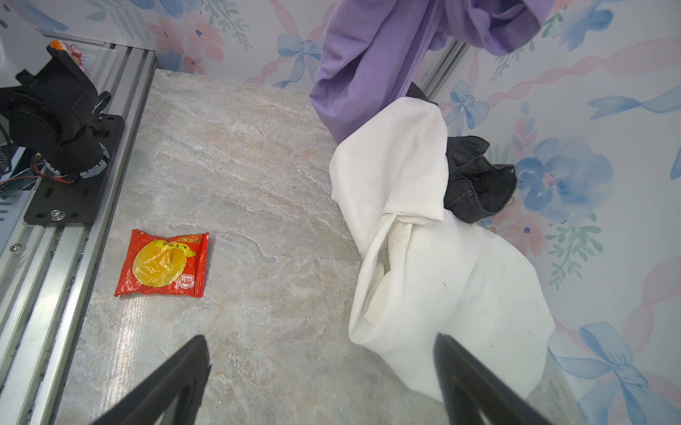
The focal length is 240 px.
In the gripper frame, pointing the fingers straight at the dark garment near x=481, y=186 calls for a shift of 0.256 m to the right and 0.050 m down.
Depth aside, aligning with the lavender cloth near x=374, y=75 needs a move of 0.070 m to the right and 0.096 m up.
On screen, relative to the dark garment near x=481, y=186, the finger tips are lower.
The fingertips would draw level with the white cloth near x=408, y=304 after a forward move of 0.134 m.
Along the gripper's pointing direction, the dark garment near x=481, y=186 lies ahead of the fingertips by 0.291 m.
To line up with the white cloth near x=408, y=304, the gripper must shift right.
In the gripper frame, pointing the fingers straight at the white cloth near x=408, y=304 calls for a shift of 0.098 m to the right and 0.123 m down.
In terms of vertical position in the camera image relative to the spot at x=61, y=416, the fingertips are further up.
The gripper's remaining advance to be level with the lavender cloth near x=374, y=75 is 0.287 m.
